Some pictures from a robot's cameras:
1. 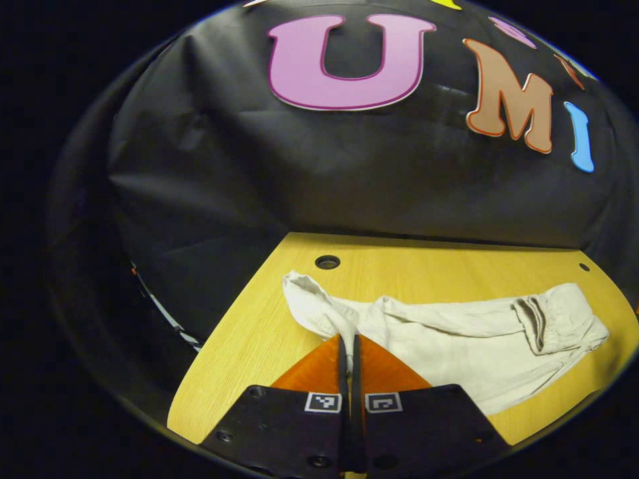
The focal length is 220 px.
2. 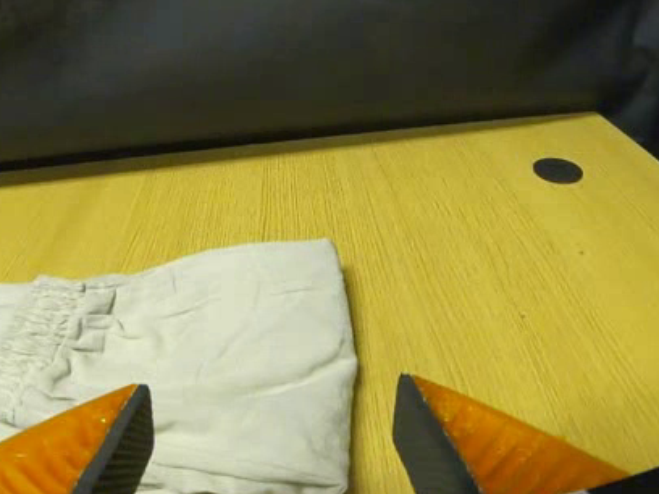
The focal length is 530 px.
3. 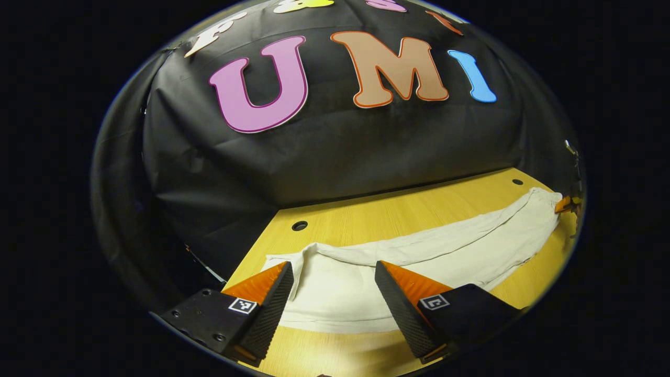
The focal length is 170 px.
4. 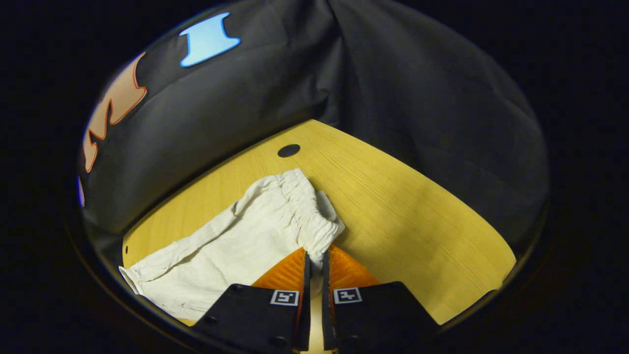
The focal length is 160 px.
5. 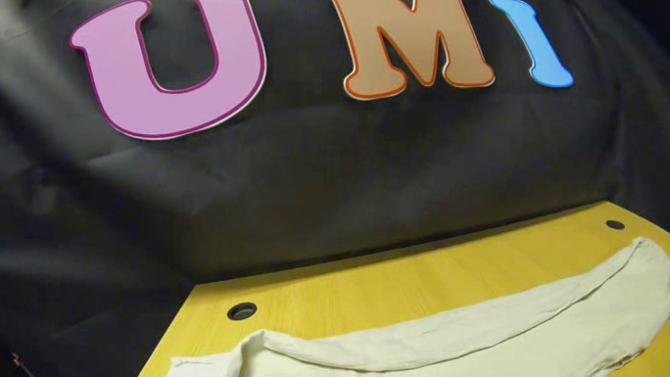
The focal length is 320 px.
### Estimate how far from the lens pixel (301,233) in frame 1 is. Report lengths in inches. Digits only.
22.1

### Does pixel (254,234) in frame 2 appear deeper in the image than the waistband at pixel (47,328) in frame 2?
yes

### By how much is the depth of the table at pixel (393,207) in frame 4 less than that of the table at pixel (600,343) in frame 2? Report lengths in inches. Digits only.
6.1

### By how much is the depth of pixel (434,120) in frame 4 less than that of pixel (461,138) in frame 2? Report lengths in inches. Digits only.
8.2

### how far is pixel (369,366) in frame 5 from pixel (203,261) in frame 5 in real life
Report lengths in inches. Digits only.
15.1

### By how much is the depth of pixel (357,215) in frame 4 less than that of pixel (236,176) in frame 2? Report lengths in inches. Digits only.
15.2

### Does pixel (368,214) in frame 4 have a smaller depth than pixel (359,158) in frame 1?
yes

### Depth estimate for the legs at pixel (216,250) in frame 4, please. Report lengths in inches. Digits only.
6.1

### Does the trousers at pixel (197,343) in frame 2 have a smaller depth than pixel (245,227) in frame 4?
no

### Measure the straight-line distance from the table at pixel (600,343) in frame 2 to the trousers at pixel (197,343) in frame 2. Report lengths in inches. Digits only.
11.2

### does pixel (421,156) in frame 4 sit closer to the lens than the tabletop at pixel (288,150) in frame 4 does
no

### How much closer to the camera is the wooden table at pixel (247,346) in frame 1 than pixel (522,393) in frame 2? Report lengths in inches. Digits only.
2.7

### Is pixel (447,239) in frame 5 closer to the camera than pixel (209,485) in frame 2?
no

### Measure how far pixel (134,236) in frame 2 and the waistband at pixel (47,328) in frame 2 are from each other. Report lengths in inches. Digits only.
7.4

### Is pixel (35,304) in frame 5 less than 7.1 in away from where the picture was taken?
no

